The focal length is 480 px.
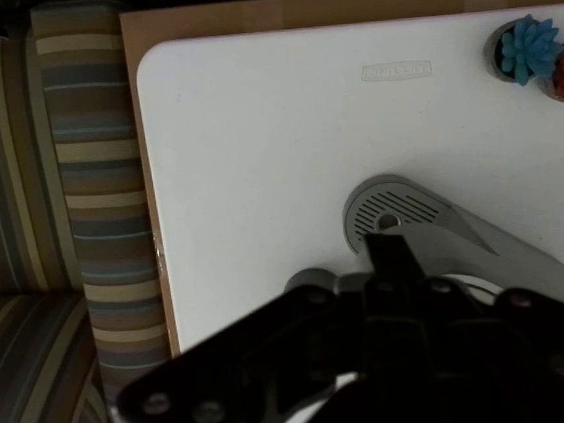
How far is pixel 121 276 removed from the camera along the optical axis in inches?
28.06

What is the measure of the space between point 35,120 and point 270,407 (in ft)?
2.89

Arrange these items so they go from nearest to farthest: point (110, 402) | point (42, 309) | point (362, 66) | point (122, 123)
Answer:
point (362, 66) → point (122, 123) → point (110, 402) → point (42, 309)

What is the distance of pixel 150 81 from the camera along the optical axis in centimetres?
57.1

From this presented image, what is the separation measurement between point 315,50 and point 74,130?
34.5 centimetres

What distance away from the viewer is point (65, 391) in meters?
0.75

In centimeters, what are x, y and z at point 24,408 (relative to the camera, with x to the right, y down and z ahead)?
(-38.2, 29.3, 73.2)

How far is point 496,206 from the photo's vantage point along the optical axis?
573mm

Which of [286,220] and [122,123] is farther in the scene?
[122,123]

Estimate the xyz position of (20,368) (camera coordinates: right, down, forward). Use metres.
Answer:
(-0.414, 0.251, 0.783)

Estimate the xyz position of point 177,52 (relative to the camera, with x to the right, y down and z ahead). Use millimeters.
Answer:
(-120, -183, 559)

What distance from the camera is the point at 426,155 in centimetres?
56.3

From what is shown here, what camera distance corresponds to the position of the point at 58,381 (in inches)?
30.05

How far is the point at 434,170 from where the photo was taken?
0.57 meters

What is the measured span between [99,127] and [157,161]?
4.60 inches

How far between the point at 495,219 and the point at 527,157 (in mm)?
82

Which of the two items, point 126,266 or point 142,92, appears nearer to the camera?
point 142,92

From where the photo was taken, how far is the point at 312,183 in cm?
58.6

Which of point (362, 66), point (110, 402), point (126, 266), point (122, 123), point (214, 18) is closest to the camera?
point (362, 66)

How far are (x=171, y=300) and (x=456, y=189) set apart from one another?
398 mm

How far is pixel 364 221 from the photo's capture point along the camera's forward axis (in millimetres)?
570

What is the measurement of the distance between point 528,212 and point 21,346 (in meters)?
0.80

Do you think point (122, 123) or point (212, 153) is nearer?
point (212, 153)
